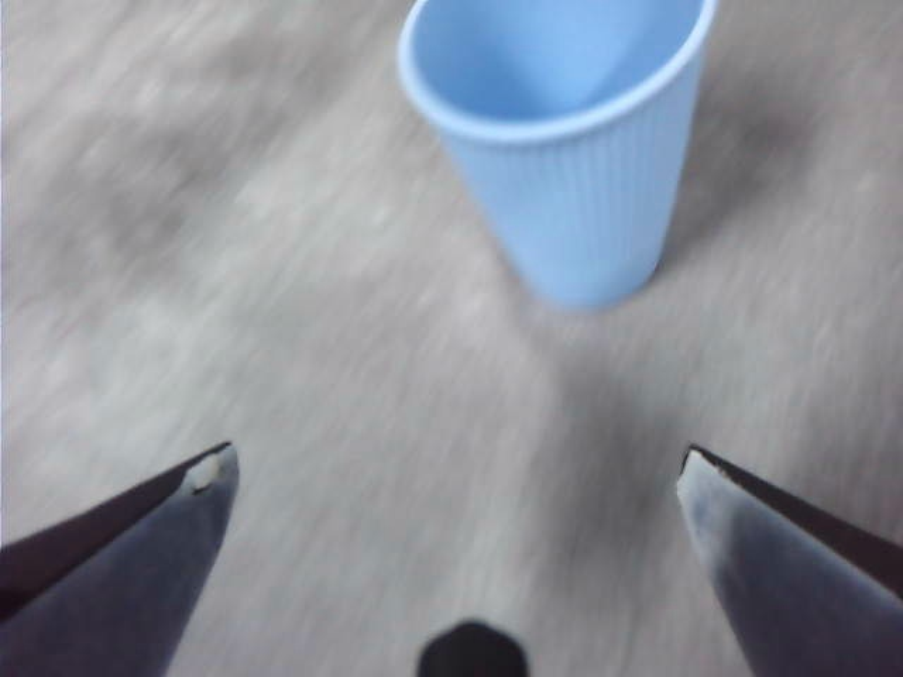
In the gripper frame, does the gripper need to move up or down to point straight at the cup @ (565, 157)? In gripper coordinates, pointing straight at the cup @ (565, 157) requires the gripper to move up.
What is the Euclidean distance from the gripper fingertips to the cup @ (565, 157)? Right now, the cup @ (565, 157) is 77 mm from the gripper tips.
